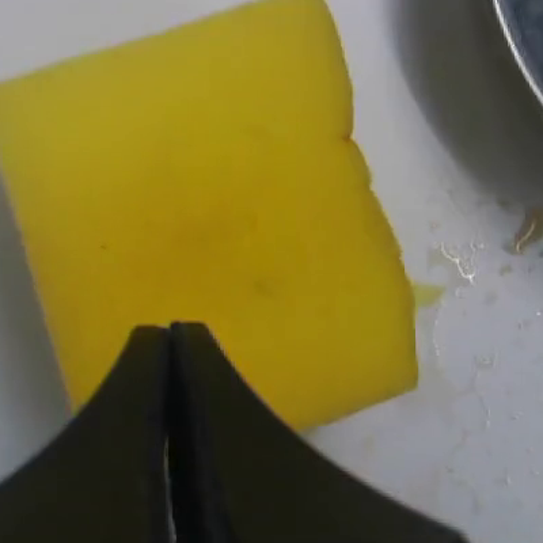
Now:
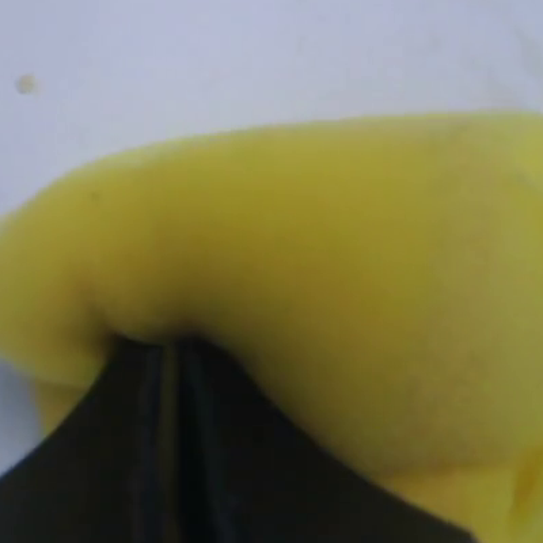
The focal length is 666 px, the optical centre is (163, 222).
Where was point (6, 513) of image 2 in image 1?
on the gripper
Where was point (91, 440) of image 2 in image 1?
on the gripper
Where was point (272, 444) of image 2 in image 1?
on the gripper
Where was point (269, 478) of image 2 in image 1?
on the gripper
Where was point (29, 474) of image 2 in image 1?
on the gripper
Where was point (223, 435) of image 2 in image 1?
on the gripper
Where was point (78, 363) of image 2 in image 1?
out of view
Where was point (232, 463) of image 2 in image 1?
on the gripper
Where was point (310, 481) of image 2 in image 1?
on the gripper
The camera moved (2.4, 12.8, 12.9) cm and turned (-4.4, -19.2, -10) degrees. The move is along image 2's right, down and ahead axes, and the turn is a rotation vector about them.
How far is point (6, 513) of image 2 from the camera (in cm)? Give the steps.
Match in image 1: it moves with the camera, so can't triangulate
Depth by eye ≈ 6.4 cm
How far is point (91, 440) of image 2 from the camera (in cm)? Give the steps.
Match in image 1: it moves with the camera, so can't triangulate
Depth by eye ≈ 8.1 cm
